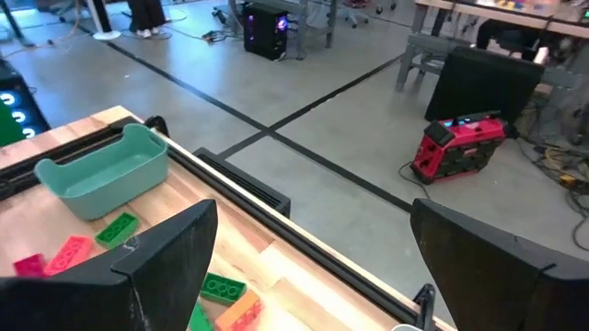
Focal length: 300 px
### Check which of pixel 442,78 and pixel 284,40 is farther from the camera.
pixel 284,40

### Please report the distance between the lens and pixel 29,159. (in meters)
0.63

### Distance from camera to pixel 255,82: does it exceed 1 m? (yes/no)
yes

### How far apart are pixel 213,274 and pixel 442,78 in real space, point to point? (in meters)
2.30

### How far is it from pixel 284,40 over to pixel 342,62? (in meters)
0.69

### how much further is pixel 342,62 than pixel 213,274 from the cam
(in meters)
2.93

